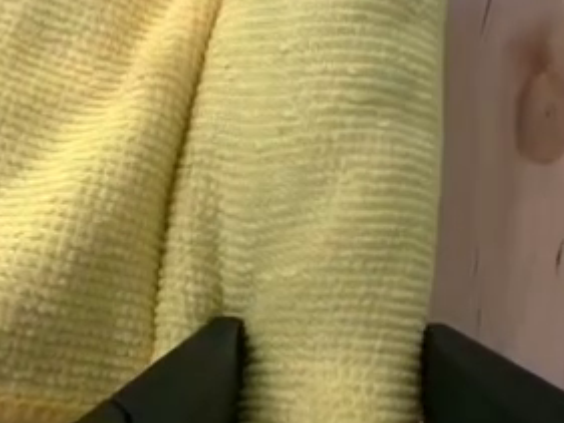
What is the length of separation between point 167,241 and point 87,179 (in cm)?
1.6

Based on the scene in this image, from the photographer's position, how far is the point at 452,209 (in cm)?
12.3

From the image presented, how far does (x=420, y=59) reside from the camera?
0.111 metres

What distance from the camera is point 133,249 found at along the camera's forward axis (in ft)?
0.338

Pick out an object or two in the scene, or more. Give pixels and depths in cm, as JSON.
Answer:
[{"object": "yellow towel", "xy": [332, 277], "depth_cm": 9.8}]

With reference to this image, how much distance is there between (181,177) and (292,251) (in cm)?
2.4

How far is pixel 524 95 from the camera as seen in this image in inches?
5.33

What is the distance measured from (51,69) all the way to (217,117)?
0.029m

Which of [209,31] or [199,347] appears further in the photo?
[209,31]

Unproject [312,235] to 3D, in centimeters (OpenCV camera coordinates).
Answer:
(0.5, 0.4, 10.0)

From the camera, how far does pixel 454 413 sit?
0.286ft

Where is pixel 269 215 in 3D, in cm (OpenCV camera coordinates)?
(-0.2, 0.1, 10.3)

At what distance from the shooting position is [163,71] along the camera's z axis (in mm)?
113

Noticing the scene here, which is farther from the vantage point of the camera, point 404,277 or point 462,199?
point 462,199

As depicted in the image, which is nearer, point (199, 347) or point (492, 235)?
point (199, 347)

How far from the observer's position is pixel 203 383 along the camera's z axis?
0.264ft

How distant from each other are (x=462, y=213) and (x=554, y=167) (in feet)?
0.086

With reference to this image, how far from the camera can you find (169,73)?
113 mm
